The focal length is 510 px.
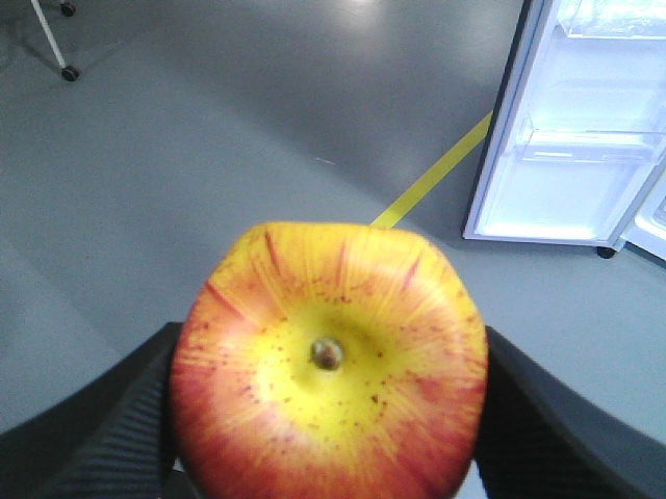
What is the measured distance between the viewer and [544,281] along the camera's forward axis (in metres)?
1.346

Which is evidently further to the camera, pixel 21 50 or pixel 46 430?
pixel 21 50

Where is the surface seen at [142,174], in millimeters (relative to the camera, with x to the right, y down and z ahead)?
(-606, -188, 1652)

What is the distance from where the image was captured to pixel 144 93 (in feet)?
6.329

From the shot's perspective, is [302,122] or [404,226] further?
[302,122]

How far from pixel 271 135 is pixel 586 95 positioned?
40.45 inches

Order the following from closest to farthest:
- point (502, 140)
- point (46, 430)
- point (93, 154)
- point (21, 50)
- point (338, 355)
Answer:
point (46, 430), point (338, 355), point (502, 140), point (93, 154), point (21, 50)

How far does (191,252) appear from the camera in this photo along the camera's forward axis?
144.8cm

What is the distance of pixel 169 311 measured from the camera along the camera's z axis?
132.8 cm

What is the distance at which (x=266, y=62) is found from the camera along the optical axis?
2.027 m

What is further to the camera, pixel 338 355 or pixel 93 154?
pixel 93 154

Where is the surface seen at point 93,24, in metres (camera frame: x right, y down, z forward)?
(-1.040, -0.913, 2.260)

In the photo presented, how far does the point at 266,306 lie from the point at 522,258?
4.588 ft

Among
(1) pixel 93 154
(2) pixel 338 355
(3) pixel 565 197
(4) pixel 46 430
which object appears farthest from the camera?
(1) pixel 93 154

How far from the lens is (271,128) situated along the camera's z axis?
1773mm

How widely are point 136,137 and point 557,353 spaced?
4.775 feet

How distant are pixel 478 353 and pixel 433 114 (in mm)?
1775

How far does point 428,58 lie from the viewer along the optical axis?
2.003m

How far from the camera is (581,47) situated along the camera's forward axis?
0.918 meters

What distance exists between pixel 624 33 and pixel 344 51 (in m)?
1.367

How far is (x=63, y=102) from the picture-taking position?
6.269 feet

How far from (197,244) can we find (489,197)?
805 millimetres

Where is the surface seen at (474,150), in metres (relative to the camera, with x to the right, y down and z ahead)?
(0.464, -0.268, 1.668)
